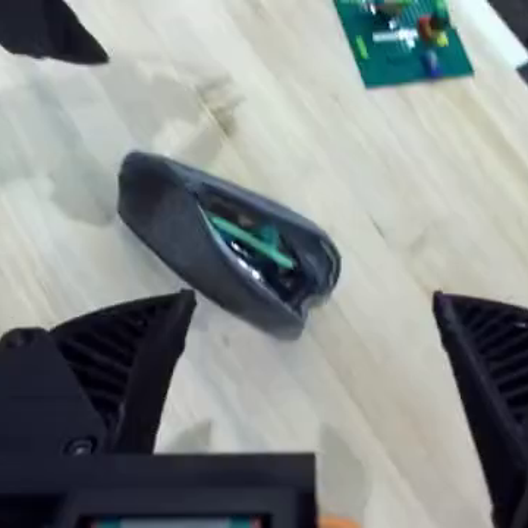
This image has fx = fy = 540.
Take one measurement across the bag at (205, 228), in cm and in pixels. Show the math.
Real span ~ 22.8 cm
Opposite edges: (119, 179), (325, 298)
Span in pixels = sqrt((325 - 119)**2 + (298 - 179)**2) = 238 px
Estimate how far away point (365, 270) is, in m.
0.587
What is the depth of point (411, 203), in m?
0.628
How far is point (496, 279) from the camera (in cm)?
61.9
